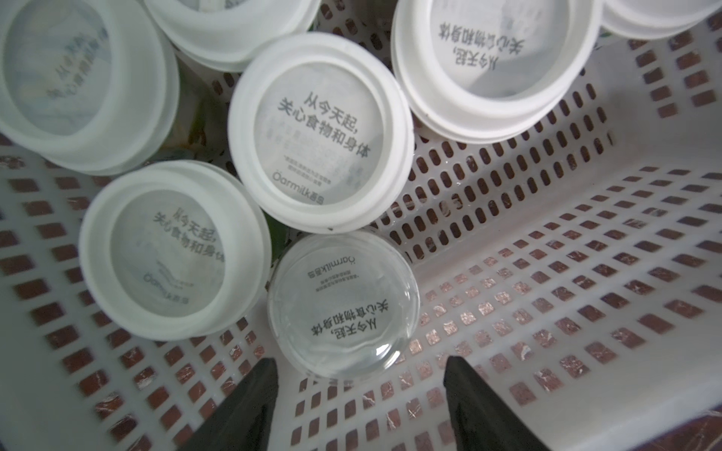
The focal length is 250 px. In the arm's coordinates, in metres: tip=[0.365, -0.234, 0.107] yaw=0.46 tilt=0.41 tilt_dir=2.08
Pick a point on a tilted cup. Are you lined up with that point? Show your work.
Tilted cup: at (344, 304)
Spot straight below the gripper: (361, 332)
Gap right in the picture ≈ -0.008 m
Gap up in the picture ≈ 0.013 m
Picture right, in the arm's axes = (cos(yaw), sin(yaw)) = (cos(0.46), sin(0.46)) = (0.896, 0.444)
Picture up, in the arm's axes = (-sin(yaw), cos(yaw)) = (-0.444, 0.896)
Move = gap right * picture right + gap up * picture up = -0.008 * (0.896, 0.444) + 0.013 * (-0.444, 0.896) = (-0.013, 0.008) m
Goal = tip + move = (0.365, -0.234) + (-0.013, 0.008) = (0.352, -0.226) m
Distance to move = sqrt((-0.013)^2 + 0.008^2) = 0.015 m
Lined up (within 0.02 m)? 0.015 < 0.02, so yes
